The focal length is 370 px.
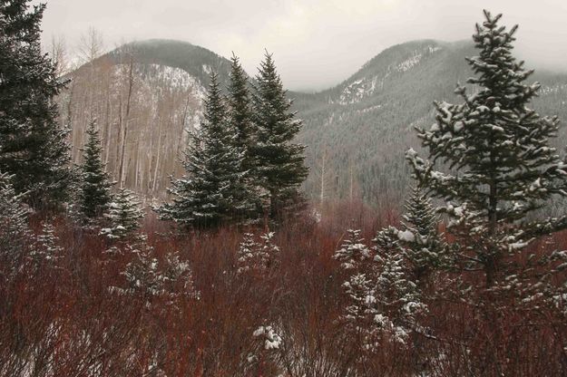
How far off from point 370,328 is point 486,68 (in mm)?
4008

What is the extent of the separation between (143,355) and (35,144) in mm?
11657

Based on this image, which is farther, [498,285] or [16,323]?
[498,285]

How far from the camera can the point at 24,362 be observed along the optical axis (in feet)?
10.1

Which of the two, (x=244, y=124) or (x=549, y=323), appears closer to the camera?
(x=549, y=323)

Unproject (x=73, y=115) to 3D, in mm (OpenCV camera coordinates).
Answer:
(-21841, -7611, 38500)

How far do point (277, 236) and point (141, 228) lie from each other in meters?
5.92

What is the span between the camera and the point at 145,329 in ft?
13.4

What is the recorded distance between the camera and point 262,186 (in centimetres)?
1658

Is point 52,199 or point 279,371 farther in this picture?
point 52,199

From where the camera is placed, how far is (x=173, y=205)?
50.0 ft

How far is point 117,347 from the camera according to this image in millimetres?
3285

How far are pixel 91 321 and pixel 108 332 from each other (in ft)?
0.62

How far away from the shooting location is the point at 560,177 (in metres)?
4.59

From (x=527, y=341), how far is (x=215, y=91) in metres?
15.4

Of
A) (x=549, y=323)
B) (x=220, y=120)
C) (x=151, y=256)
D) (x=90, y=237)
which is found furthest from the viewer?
(x=220, y=120)

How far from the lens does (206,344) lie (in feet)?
13.3

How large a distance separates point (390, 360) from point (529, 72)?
4167mm

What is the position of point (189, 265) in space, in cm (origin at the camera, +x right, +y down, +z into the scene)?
(-196, 161, 766)

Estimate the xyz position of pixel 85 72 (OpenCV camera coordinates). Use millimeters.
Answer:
(-17349, -10227, 32406)

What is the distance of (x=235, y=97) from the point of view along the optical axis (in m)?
18.2

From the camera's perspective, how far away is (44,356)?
2.94 m

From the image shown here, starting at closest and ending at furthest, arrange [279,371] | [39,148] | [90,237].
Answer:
[279,371] → [90,237] → [39,148]
